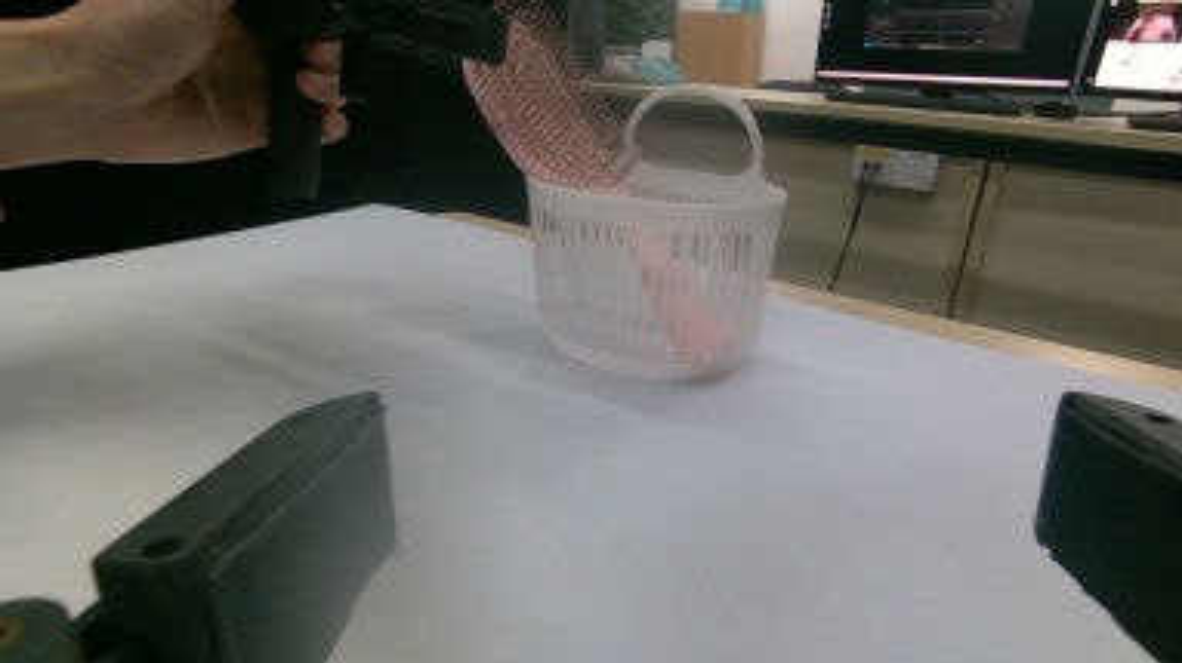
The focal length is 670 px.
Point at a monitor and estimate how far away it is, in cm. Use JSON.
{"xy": [945, 47], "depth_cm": 158.6}
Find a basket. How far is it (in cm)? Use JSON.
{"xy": [655, 251], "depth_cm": 31.3}
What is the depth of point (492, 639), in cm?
19.6
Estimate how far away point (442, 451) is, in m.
0.283
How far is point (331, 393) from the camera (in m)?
0.325
